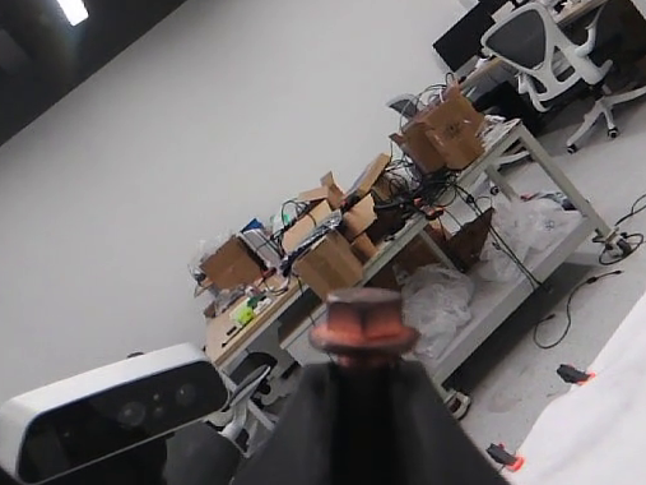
In this picture, how far from the camera is the surface at (424, 171)? [m] Just the number. 2.65
Is the surface at (4, 309) nearer the camera than the surface at (161, 426), or is it the reverse? surface at (161, 426)
Let me check the distance from the surface at (161, 426) to the surface at (424, 171). [m] Just the number. 2.54
depth from camera for the surface at (173, 162)
[m] Just the number. 3.87
From where this photo was taken, how far away is the surface at (351, 266)? [m] Just the number. 2.43
How far off is the surface at (477, 21) from whoever took this picture? [m] Just the number. 4.12
distance from camera to the surface at (353, 118)? [m] Just the number. 4.04
